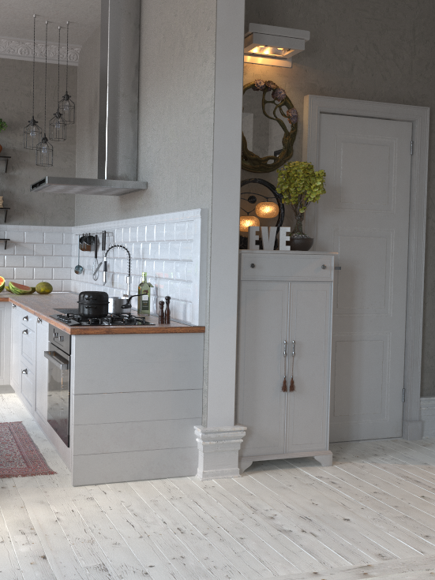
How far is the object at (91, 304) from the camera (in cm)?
398.7
